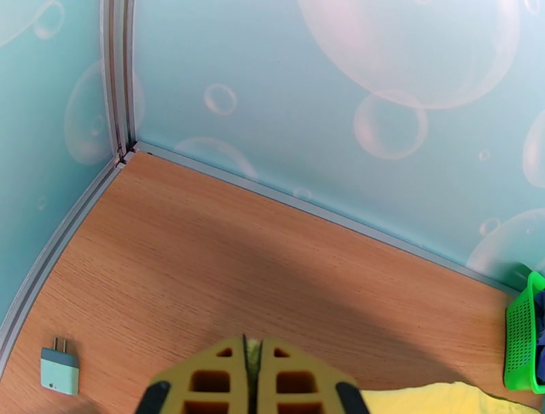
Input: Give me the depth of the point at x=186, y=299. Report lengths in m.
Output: 0.304
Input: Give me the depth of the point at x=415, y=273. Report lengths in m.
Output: 0.380
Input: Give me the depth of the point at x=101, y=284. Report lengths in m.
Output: 0.289
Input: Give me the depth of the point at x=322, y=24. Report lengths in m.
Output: 0.271
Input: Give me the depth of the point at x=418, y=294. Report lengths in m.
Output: 0.358
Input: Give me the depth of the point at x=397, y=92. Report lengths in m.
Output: 0.301
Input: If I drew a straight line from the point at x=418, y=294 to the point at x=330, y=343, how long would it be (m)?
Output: 0.167
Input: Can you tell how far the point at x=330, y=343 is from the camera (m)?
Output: 0.299
